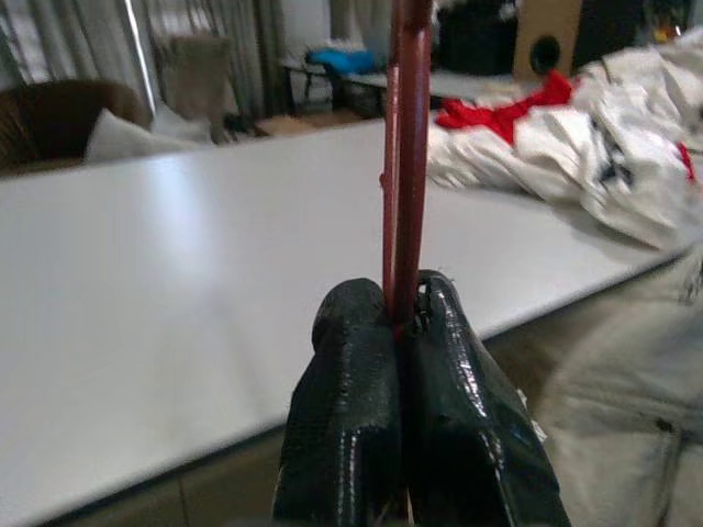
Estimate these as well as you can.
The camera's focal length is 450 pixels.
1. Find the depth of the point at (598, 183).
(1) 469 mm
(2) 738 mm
1
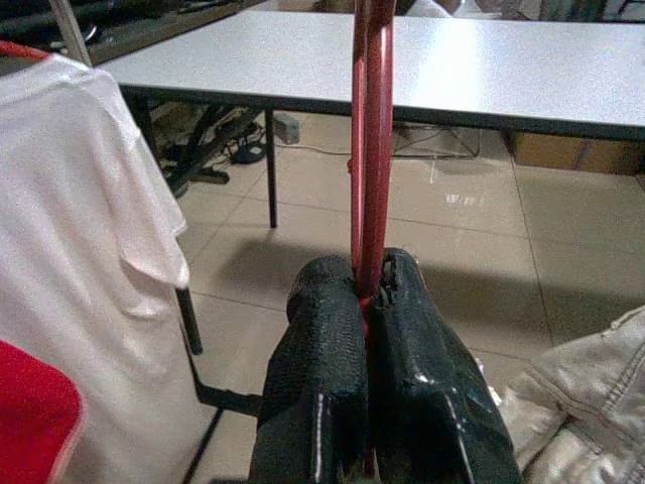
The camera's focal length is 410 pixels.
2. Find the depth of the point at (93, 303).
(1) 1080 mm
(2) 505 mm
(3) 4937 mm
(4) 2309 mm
2
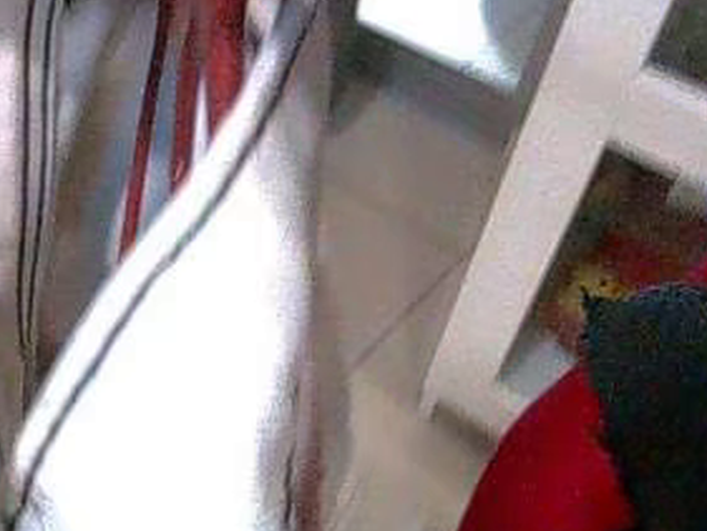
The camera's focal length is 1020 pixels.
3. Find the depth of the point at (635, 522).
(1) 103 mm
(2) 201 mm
1
